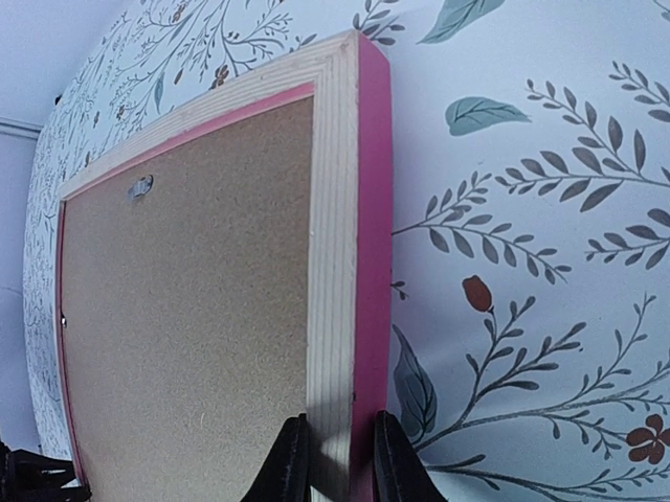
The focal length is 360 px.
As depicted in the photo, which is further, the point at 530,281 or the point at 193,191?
the point at 193,191

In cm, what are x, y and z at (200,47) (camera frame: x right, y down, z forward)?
(-7.7, -11.4, 17.0)

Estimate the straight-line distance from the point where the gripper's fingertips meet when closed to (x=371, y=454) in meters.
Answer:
0.01

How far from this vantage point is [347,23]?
0.375 feet

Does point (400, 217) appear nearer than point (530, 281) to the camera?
No

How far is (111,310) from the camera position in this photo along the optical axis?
0.605ft

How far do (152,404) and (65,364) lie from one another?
0.20 m

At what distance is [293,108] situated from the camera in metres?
0.11

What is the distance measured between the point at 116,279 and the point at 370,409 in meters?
0.17

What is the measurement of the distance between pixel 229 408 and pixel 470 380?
0.09 meters

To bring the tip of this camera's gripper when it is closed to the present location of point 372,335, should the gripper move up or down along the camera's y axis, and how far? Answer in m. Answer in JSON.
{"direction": "up", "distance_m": 0.030}

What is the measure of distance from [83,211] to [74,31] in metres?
0.32

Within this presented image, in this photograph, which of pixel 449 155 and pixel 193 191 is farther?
pixel 193 191

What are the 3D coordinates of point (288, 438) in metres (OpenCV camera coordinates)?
(-0.012, 0.046, 0.078)

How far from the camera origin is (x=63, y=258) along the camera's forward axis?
10.34 inches

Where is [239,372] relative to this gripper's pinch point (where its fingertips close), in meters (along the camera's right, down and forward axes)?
(-0.036, -0.009, 0.024)

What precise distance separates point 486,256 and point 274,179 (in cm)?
7.0

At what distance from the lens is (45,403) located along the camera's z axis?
0.41 m

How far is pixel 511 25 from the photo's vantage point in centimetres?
8.2

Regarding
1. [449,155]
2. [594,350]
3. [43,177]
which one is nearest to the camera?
[594,350]

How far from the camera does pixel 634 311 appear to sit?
6.3cm

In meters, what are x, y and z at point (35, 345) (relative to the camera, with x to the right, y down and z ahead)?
(-0.515, 0.165, 0.442)

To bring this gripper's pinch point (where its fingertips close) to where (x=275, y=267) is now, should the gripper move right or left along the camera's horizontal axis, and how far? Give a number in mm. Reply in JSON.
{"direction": "left", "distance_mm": 21}

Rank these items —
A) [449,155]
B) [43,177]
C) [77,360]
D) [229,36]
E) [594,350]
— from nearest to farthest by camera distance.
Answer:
1. [594,350]
2. [449,155]
3. [229,36]
4. [77,360]
5. [43,177]

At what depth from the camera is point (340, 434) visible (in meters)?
0.08

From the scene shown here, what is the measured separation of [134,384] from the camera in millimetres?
165

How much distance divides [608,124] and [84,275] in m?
0.30
